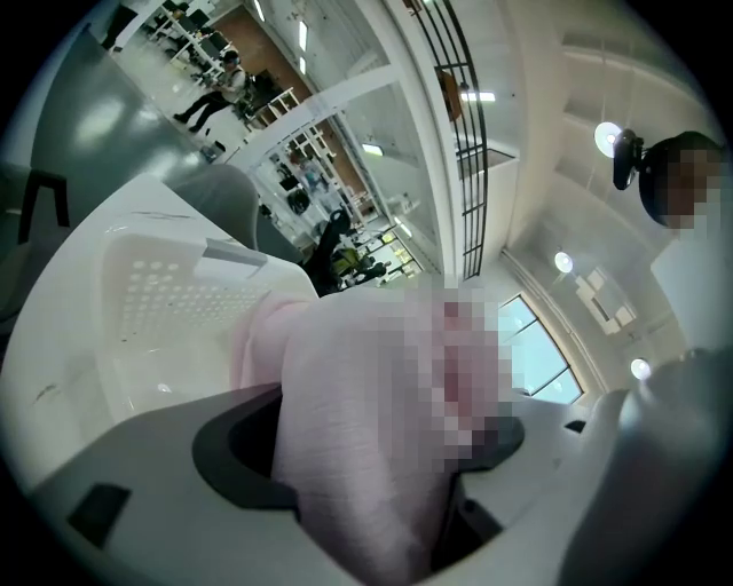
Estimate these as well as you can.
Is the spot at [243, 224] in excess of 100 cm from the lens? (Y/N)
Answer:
N
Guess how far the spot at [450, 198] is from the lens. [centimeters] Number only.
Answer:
264.4
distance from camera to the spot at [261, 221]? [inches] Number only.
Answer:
82.8
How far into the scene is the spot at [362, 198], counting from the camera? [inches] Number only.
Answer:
98.4
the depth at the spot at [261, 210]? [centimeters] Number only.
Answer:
221.9
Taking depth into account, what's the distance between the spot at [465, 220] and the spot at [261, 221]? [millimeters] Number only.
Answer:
3943
